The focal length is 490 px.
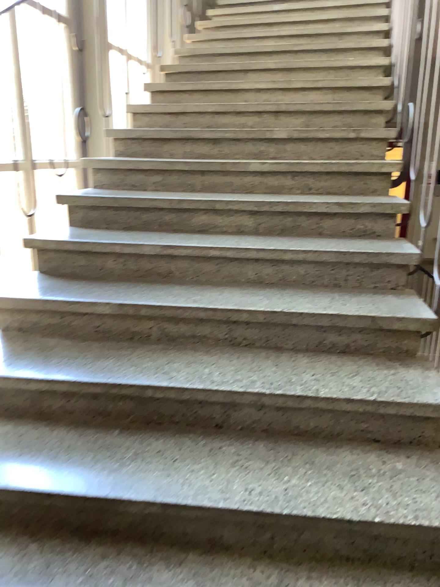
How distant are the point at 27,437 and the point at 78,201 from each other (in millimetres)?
1183

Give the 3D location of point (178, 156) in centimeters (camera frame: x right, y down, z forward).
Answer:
(-22, -71, 262)

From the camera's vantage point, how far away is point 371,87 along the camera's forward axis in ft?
9.63

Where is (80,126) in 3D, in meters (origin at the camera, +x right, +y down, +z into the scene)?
(-0.74, -0.86, 2.60)

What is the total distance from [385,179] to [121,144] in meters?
1.45

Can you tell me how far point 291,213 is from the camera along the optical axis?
218cm

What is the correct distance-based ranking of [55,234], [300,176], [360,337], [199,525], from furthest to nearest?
[300,176], [55,234], [360,337], [199,525]

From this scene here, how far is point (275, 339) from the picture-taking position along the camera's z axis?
1708 millimetres

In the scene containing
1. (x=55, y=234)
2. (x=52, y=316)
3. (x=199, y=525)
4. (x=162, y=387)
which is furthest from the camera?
(x=55, y=234)

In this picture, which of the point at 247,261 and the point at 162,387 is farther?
the point at 247,261

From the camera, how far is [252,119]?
113 inches

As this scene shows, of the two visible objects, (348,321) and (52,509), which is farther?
(348,321)

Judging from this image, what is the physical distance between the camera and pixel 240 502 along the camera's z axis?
1206mm

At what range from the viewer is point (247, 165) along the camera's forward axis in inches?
99.7

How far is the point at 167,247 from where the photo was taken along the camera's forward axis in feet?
6.52

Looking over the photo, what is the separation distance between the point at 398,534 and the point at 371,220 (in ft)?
4.41

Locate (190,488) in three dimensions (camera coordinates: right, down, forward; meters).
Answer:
(-0.07, 0.52, 1.25)

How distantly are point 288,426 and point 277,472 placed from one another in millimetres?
187

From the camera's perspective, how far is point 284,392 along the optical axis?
4.72 ft

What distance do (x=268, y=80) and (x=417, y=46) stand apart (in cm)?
129

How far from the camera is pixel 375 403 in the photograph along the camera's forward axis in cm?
141

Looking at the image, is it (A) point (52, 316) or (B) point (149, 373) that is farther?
(A) point (52, 316)

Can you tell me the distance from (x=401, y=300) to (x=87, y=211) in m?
1.45
